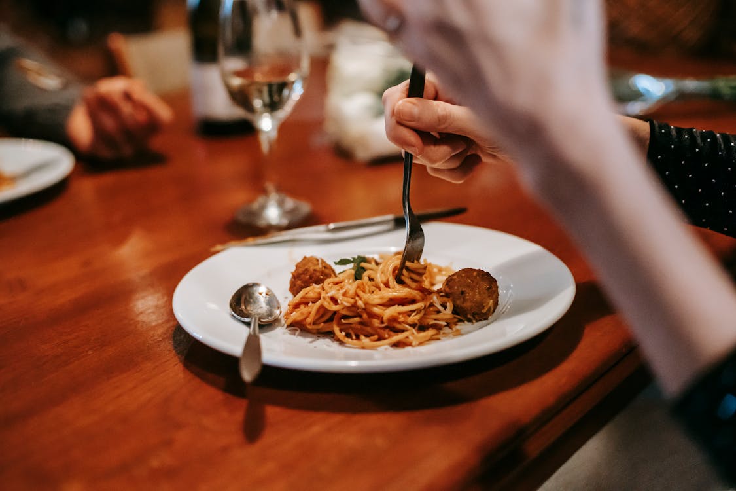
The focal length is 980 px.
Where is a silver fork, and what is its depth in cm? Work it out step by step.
Location: (409, 213)
Edge pixels: (400, 281), (415, 65)
Apparent size = √((415 - 400)² + (281 - 65)²) = 217 px
Physical size ≈ 16.3 cm
Depth = focal length · physical size / apparent size = 980 · 16.3 / 217 = 73.6 cm
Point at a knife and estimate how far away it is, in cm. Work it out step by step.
Location: (339, 228)
Edge pixels: (212, 248), (466, 208)
Apparent size = √((466 - 212)² + (248 - 208)²) = 257 px
Physical size ≈ 21.6 cm
Depth = focal length · physical size / apparent size = 980 · 21.6 / 257 = 82.4 cm
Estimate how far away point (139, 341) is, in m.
0.696
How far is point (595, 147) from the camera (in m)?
0.510
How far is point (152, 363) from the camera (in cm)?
66.7
